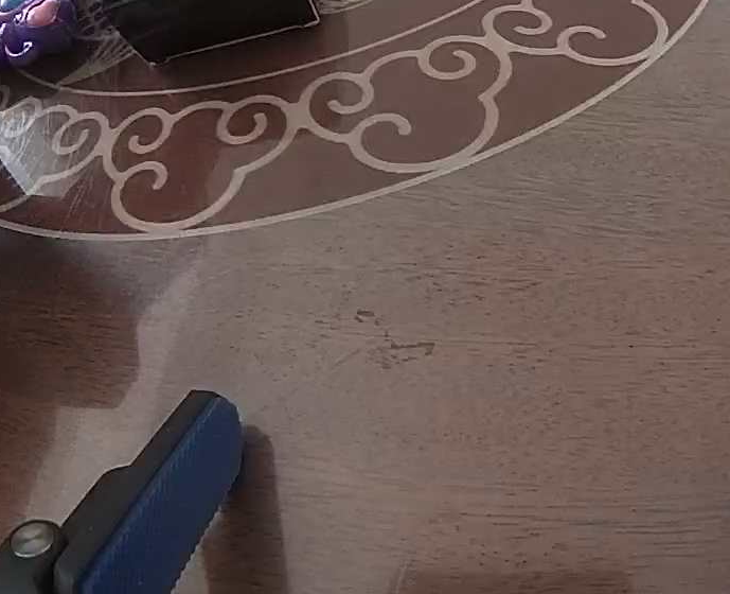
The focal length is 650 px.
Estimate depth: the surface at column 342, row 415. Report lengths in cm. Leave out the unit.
12.3
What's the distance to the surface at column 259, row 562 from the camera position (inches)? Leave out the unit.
4.4
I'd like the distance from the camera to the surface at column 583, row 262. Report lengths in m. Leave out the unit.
0.128
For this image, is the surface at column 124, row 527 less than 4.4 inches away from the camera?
Yes.
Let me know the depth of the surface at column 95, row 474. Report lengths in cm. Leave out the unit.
12.6
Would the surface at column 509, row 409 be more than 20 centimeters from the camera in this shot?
No.
